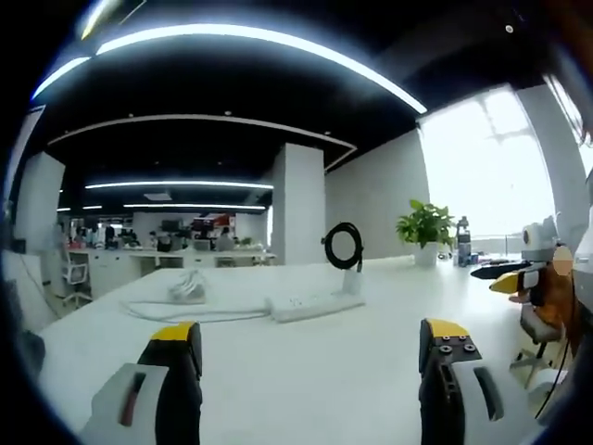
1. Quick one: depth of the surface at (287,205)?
~115.3 in
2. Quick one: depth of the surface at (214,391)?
~4.6 in
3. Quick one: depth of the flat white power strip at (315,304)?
~13.5 in
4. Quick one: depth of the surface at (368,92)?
~77.2 in
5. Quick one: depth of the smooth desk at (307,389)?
~5.4 in
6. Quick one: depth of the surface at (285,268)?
~40.6 in
